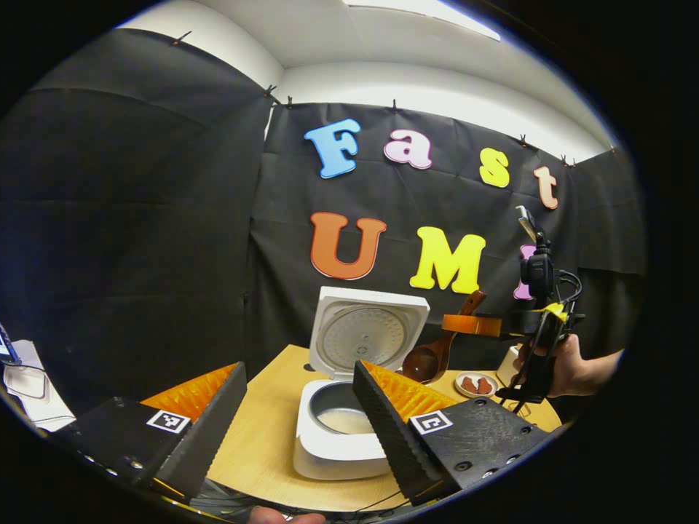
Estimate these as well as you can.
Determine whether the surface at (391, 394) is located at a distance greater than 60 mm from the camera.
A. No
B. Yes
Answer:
B.
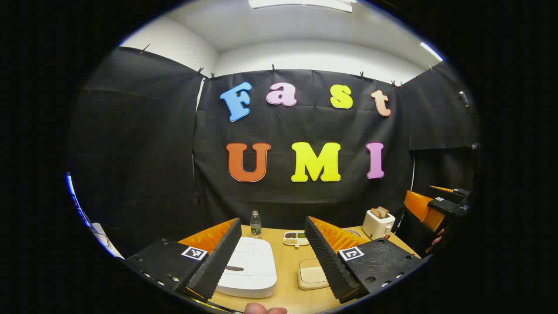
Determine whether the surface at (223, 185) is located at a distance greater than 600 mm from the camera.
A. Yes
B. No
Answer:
A.
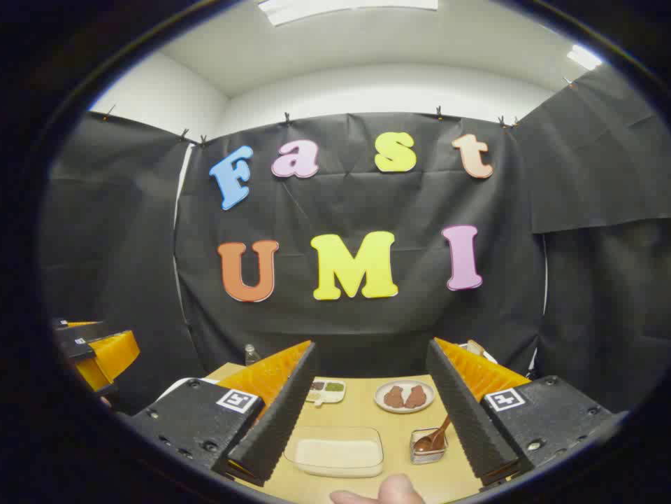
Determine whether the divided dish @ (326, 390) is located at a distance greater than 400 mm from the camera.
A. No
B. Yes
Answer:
B.
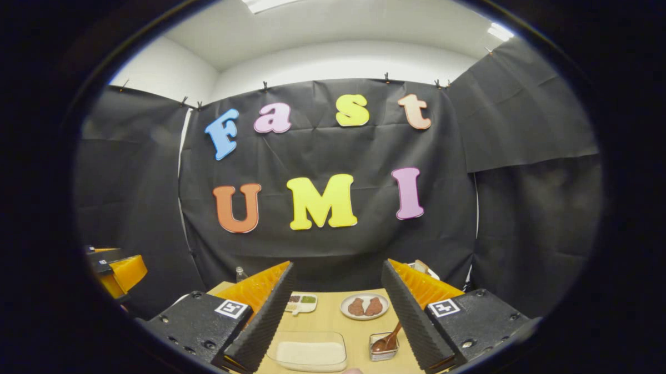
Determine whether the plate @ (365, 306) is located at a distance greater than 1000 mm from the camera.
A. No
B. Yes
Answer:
A.
